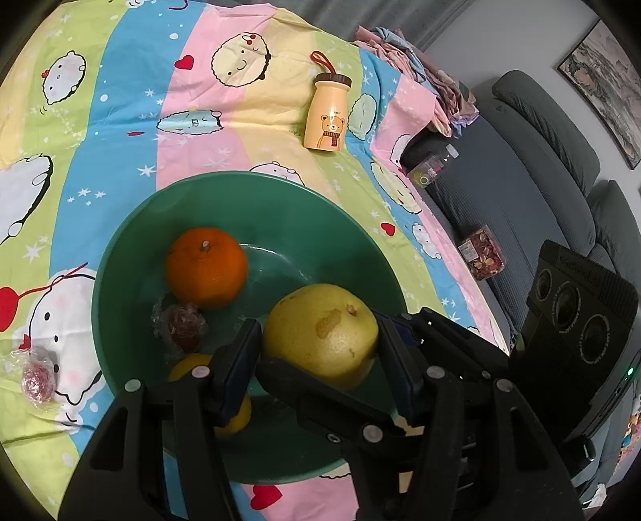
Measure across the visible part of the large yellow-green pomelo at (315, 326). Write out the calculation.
Real size: about 5.0 cm
Opposite edges: (273, 307), (374, 353)
Apparent size = sqrt((374 - 273)^2 + (353 - 307)^2) = 111 px
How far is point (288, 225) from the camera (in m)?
0.212
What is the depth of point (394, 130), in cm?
53.7
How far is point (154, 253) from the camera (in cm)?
14.1
